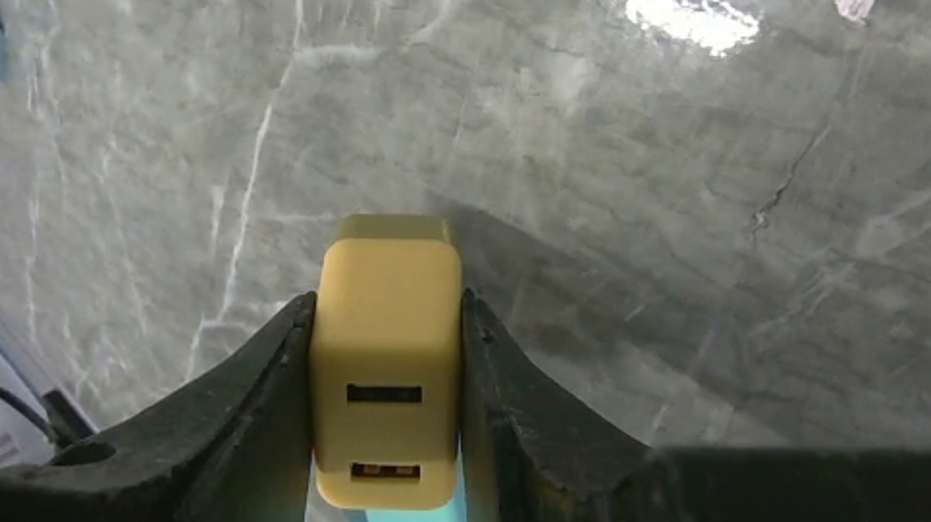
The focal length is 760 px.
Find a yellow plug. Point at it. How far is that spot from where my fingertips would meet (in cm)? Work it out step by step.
Where the fingertips would meet: pixel (388, 312), depth ≈ 14.9 cm
Yellow plug: pixel (386, 338), depth ≈ 12.4 cm
Ahead = object depth − fingertip depth = 12.4 − 14.9 = -2.5 cm
Right of the fingertips ≈ 0.1 cm
Down from the fingertips ≈ 0.1 cm
Straight-line distance = √(ahead² + right² + down²) = √((-2.5)² + 0.1² + 0.1²) = 2.5 cm
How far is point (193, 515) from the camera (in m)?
0.061
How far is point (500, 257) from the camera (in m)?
0.163
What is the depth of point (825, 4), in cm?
9.9
